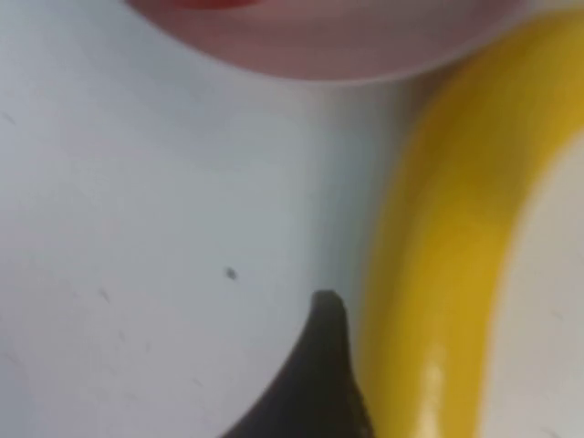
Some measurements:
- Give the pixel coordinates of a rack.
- no rack in view
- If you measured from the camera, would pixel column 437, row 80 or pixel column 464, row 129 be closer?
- pixel column 464, row 129
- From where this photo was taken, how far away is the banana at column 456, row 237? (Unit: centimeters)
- 14.8 centimetres
